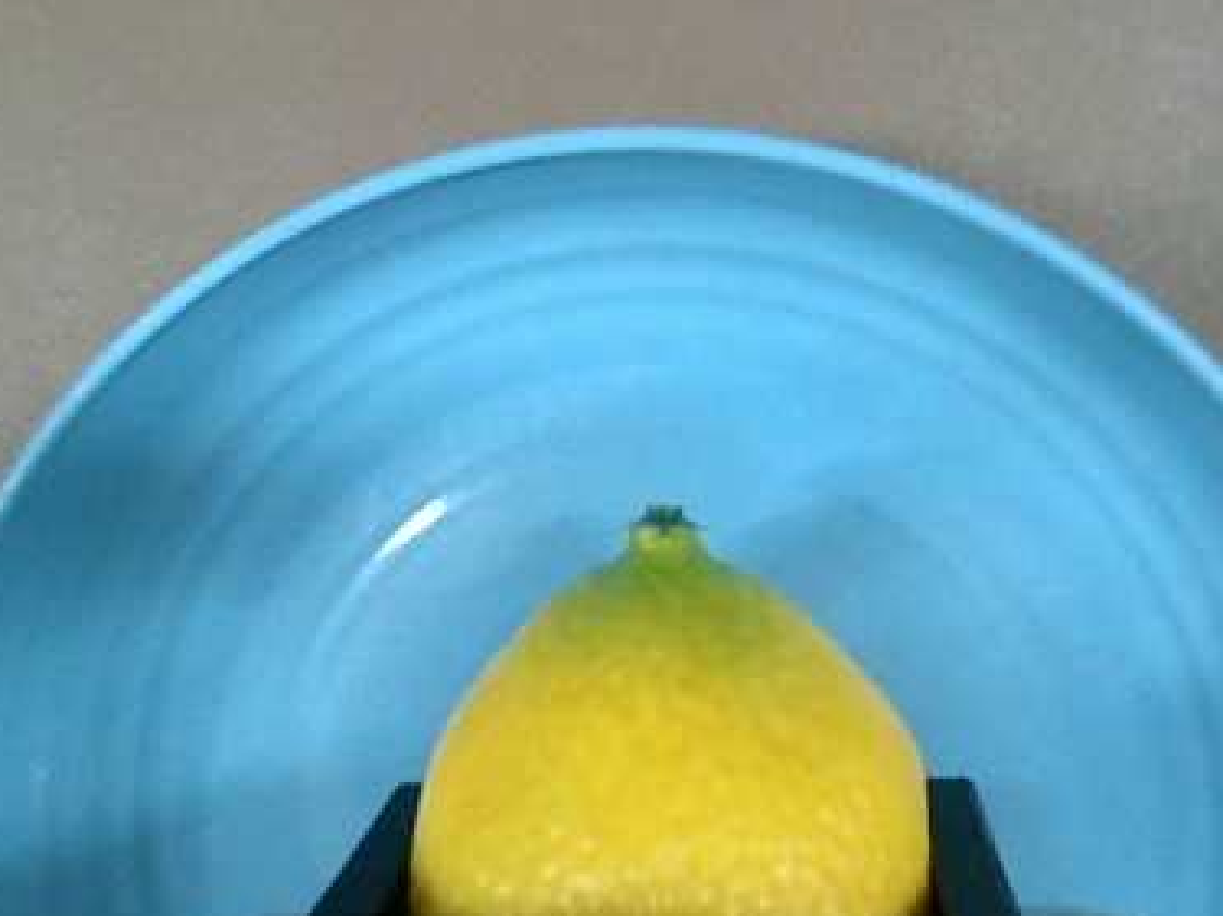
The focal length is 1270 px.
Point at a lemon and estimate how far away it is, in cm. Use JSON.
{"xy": [670, 839], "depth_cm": 11.6}
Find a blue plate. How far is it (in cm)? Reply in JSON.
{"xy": [242, 575], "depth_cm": 17.3}
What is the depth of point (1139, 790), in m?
0.170
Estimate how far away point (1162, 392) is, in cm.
15.7
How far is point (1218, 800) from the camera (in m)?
0.167
